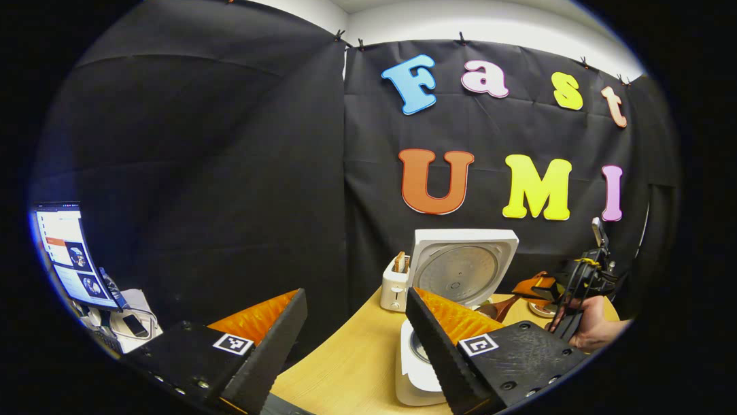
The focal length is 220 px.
<question>hey which is further back, point (264,158) or point (302,167)
Answer in a sentence.</question>
<answer>Point (302,167) is farther.</answer>
<question>how far apart point (264,158) and point (227,135)
Roughly is fine. Tell me briefly.</question>
<answer>approx 6 in</answer>
<question>Tell which is farther away: point (352,318) or point (349,301). Tell me briefly.</question>
<answer>Farther: point (349,301)</answer>
<question>which is deeper point (376,35) or point (227,135)
Answer in a sentence.</question>
<answer>That would be point (376,35).</answer>
<question>Tell me how far into the scene point (284,57) sits, measured from the camera. Roughly is fine. Answer in a sentence.</question>
<answer>I'd estimate 22 in.</answer>
